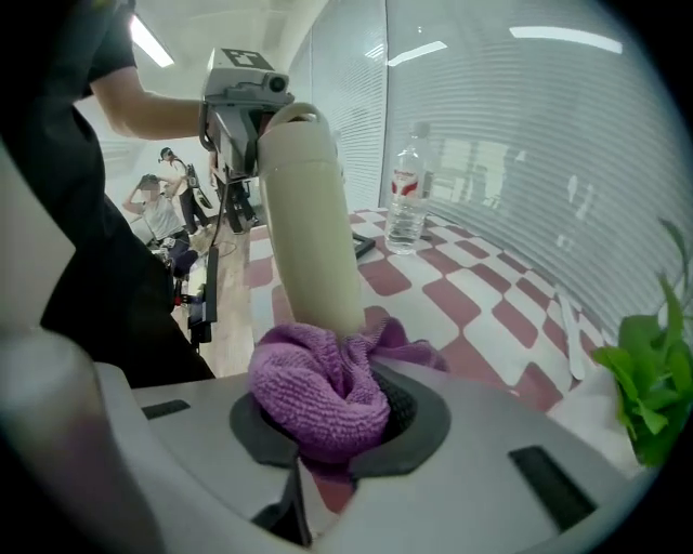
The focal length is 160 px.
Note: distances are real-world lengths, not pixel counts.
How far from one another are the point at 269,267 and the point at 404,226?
9.80 inches

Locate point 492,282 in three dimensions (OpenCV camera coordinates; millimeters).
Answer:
(274, 15, 243)

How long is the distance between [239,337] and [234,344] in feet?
0.182

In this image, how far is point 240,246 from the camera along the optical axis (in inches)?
69.36

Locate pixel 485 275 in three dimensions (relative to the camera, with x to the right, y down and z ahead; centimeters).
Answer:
(27.3, 0.1, 26.0)

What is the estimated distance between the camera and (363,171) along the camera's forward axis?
841 mm

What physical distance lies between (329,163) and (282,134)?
34 millimetres

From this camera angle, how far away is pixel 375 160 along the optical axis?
730 mm

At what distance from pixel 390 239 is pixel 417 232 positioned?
5.3cm

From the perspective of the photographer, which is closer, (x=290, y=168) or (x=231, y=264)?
(x=290, y=168)

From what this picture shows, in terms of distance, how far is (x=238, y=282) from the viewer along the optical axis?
1.229 meters

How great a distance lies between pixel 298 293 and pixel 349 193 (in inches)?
43.37

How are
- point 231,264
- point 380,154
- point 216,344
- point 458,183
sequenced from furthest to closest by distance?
1. point 231,264
2. point 216,344
3. point 380,154
4. point 458,183

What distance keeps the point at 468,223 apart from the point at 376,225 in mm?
326

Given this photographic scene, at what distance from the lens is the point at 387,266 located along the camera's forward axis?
0.278 meters

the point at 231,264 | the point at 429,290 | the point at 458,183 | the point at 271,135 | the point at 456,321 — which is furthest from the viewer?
the point at 231,264

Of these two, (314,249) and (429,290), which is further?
(429,290)

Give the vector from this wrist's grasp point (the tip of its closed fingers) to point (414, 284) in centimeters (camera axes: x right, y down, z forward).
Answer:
(11.4, -3.8, 13.6)

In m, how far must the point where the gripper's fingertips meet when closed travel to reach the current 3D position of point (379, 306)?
0.115

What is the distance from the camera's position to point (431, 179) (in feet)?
0.733

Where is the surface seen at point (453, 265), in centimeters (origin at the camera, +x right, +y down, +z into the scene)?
(21.1, -1.8, 28.4)

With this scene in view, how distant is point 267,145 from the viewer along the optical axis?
0.079m

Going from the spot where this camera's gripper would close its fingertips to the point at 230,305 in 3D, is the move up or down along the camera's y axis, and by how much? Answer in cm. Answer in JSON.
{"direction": "down", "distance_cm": 17.2}

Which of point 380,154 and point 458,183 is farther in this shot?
point 380,154

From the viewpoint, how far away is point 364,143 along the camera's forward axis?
747 mm

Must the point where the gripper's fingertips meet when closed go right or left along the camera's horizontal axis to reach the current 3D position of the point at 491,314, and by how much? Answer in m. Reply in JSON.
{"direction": "right", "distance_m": 0.221}

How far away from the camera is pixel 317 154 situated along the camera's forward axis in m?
0.082
